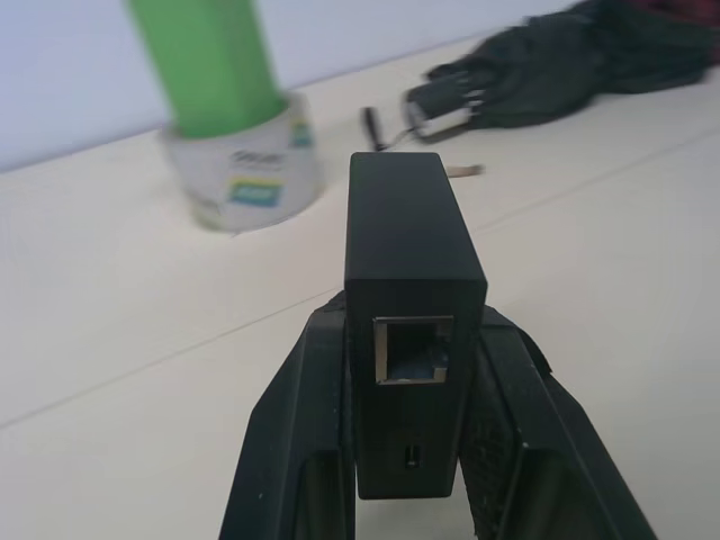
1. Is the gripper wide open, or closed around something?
Closed around something
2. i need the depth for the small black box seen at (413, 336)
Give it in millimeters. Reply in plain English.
From where the picture was taken, the small black box seen at (413, 336) is about 67 mm away.
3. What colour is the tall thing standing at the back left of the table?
Bright green
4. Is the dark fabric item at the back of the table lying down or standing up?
It is lying down on the table.
